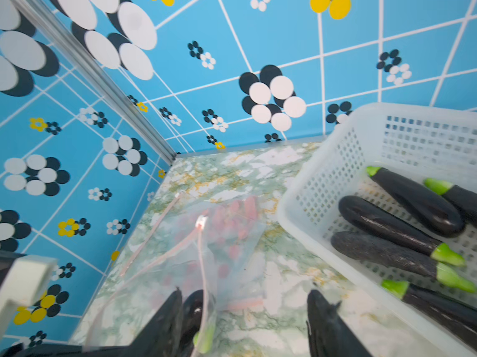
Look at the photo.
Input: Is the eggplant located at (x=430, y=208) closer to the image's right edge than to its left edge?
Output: yes
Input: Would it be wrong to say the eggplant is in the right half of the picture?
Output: no
